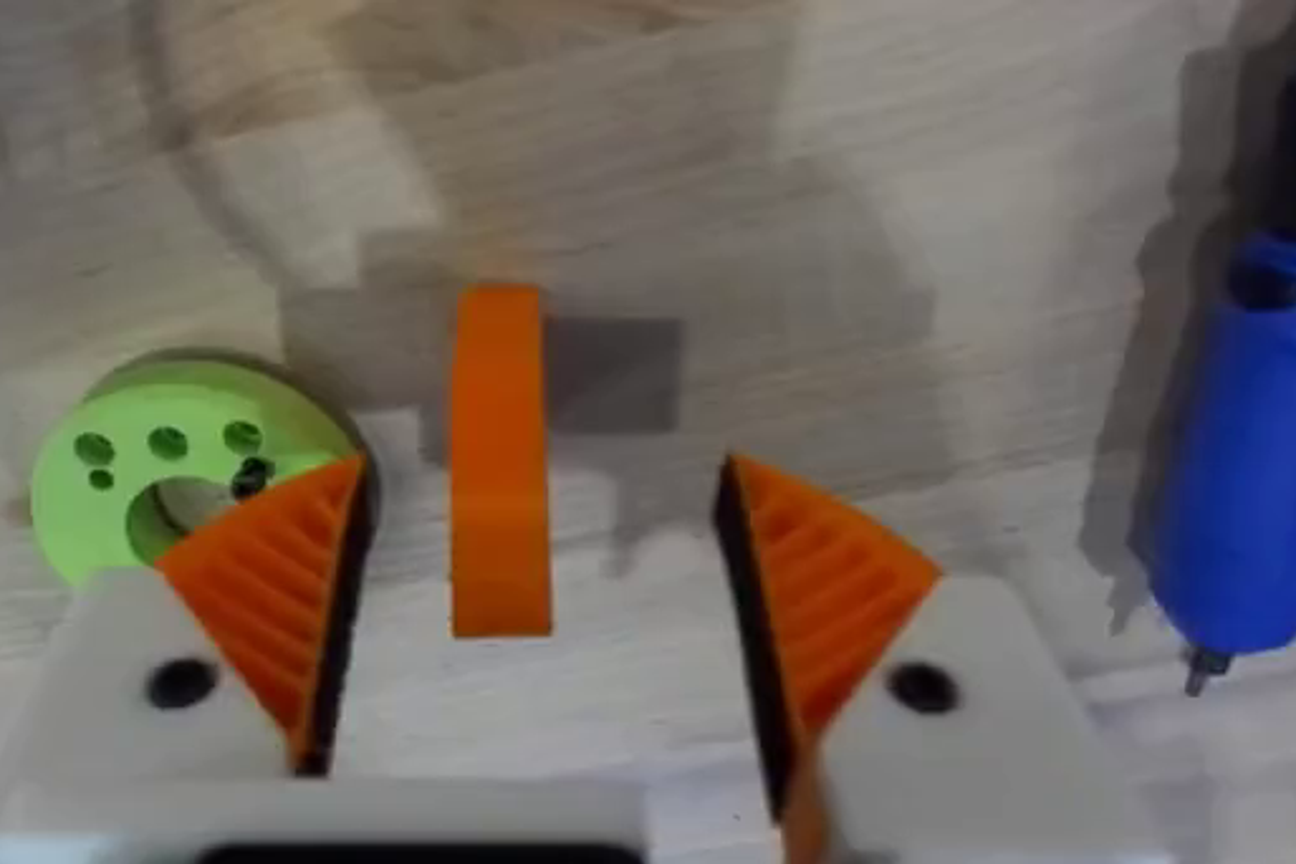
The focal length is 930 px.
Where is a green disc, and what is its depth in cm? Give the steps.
Position in the image: (183, 418)
Edges: (34, 520), (288, 384)
Span in pixels = √((288 − 34)² + (520 − 384)²) = 288 px
Real span ≈ 7.8 cm
Distance from the camera = focal length × real span ÷ span in pixels = 930 × 7.8 ÷ 288 = 25.2 cm
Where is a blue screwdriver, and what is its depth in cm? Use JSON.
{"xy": [1239, 531], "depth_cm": 22.9}
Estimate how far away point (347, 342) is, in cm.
24.4
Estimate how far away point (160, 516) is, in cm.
26.4
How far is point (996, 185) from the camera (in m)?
0.225
